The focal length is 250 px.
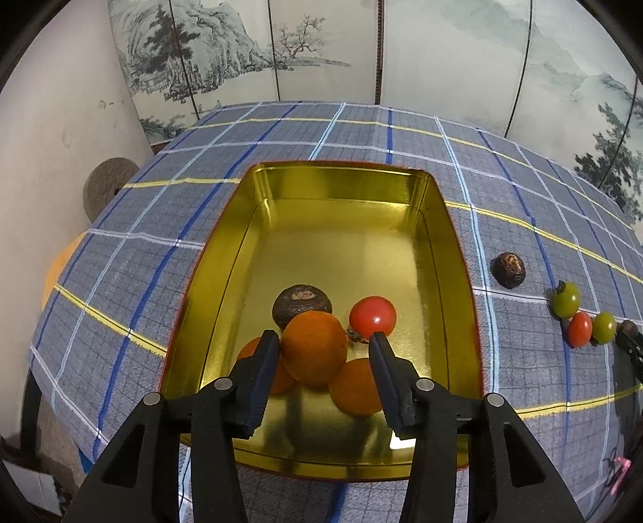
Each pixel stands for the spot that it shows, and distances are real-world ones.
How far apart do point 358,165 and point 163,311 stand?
0.737 feet

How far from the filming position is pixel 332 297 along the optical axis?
191 millimetres

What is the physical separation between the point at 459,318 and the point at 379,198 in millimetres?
150

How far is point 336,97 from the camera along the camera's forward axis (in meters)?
0.771

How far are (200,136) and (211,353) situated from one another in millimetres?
441

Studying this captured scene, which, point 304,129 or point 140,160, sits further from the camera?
point 140,160

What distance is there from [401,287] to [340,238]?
2.80 inches

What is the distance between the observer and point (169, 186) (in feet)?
0.991

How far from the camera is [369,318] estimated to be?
152mm

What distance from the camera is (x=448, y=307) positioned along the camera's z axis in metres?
0.167

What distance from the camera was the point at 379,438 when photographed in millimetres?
130

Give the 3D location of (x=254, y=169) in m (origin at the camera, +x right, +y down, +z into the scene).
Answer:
(-0.065, -0.099, 0.217)

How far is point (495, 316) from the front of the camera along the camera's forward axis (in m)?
0.172

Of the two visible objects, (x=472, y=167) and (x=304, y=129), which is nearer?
(x=472, y=167)

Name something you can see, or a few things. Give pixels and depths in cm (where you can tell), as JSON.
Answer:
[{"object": "dark brown fruit", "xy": [302, 305]}, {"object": "gold tin", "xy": [454, 257], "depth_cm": 15.9}, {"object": "red tomato", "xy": [372, 315], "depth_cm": 15.2}]

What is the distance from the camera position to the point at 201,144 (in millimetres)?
379

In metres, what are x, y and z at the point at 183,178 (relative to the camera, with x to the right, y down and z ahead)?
(-0.209, -0.142, 0.312)

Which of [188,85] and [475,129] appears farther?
[188,85]
